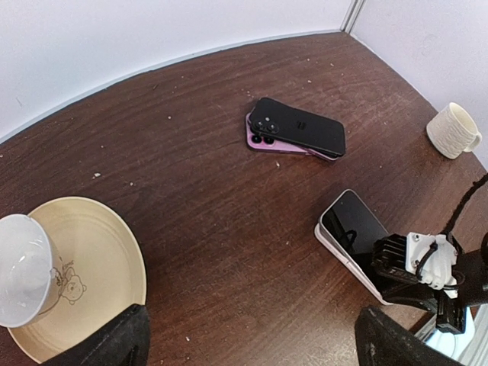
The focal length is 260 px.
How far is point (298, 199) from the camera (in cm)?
33.7
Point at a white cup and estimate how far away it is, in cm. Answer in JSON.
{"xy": [453, 133], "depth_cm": 40.0}
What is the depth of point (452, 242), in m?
0.207
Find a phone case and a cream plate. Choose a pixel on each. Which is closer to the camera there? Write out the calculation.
Phone case: at (307, 130), depth ≈ 36.9 cm
Cream plate: at (104, 272), depth ≈ 24.6 cm
Compare the depths: 24.6 < 36.9
Closer: cream plate
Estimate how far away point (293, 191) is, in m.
0.342
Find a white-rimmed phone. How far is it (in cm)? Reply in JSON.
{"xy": [348, 229], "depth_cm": 30.0}
